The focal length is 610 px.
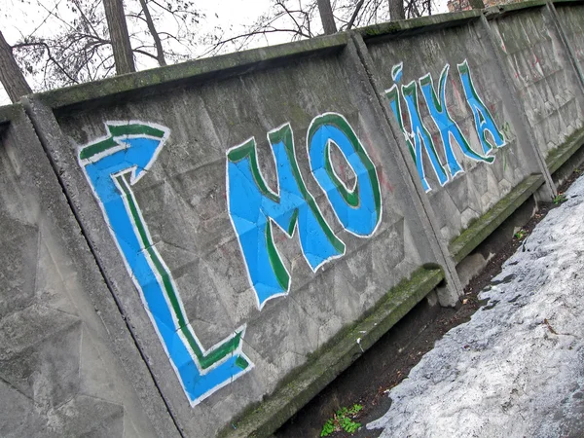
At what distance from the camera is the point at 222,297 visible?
3232 millimetres

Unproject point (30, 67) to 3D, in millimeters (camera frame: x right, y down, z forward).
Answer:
(-5022, -2909, 11656)

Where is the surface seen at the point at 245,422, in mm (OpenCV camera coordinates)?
(-239, 1055, 3139)

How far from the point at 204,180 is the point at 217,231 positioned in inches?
11.4

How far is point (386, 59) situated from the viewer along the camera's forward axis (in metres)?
5.10

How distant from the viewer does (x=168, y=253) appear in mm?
3051

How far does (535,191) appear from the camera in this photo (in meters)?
6.55

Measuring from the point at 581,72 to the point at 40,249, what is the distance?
8.31m

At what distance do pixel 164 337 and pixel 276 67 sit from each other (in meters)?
2.03

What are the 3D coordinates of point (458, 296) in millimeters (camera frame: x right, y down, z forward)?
(1341, 621, 4871)

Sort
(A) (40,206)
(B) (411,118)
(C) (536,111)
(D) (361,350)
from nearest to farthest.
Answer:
1. (A) (40,206)
2. (D) (361,350)
3. (B) (411,118)
4. (C) (536,111)

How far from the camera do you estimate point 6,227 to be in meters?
2.55

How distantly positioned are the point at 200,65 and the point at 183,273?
1.20m

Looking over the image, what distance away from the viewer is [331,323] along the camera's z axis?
3.84 meters

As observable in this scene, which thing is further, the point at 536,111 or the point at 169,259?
the point at 536,111

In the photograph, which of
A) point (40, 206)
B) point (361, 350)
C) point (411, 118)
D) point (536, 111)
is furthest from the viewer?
point (536, 111)

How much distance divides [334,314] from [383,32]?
2.48 m

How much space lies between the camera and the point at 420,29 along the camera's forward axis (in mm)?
5555

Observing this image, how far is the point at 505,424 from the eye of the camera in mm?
2955

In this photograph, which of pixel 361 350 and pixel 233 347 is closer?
pixel 233 347

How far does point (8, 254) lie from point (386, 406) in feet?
7.70

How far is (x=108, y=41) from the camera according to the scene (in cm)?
1220

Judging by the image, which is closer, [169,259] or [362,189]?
[169,259]
